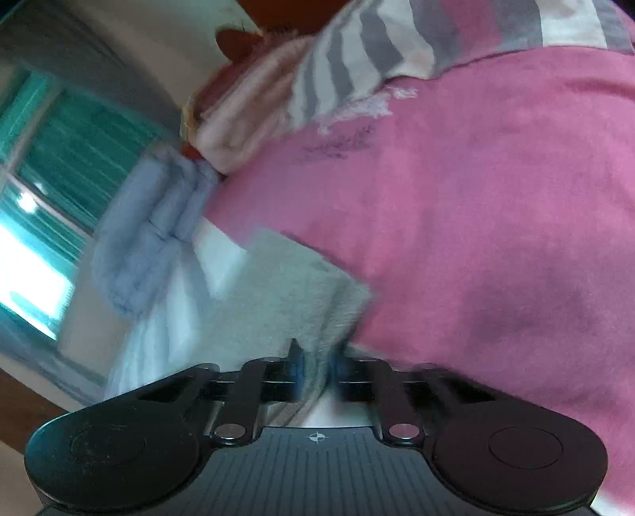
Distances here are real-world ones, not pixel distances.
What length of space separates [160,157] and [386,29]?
2.395ft

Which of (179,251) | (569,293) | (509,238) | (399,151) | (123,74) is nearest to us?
(569,293)

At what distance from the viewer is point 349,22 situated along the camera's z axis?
0.332m

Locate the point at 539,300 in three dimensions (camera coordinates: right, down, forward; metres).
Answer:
(0.073, 0.008, 0.078)

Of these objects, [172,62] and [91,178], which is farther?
[91,178]

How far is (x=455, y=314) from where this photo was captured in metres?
0.102

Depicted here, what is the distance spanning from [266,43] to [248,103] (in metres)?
0.247

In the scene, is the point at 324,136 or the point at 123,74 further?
the point at 123,74

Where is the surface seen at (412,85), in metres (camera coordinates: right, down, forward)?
(0.095, -0.194, 0.246)

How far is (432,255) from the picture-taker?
0.126 metres

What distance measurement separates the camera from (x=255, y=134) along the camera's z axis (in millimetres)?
770

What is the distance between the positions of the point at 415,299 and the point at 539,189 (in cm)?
7.4

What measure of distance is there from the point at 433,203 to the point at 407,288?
0.163ft

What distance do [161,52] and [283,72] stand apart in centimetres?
130.3

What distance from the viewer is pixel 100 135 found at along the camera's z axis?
6.156 ft

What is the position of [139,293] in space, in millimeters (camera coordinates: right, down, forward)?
(-556, 56, 797)

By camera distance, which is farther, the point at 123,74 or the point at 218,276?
the point at 123,74

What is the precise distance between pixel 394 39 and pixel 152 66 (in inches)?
71.55

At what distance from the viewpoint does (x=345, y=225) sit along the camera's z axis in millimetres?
197

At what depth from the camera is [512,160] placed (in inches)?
4.44

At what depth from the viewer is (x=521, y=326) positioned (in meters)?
0.080

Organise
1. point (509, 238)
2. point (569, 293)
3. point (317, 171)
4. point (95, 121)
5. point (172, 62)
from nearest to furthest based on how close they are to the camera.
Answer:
point (569, 293) < point (509, 238) < point (317, 171) < point (172, 62) < point (95, 121)

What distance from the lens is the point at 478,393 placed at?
0.072 m
